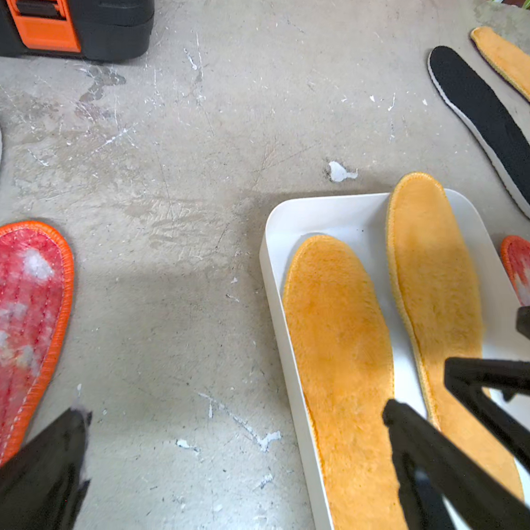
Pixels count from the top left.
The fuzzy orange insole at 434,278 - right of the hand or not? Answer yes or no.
Yes.
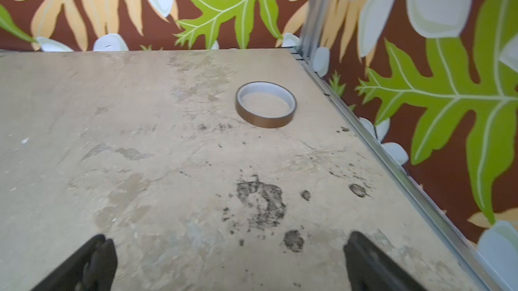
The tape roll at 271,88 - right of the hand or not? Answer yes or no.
Yes.
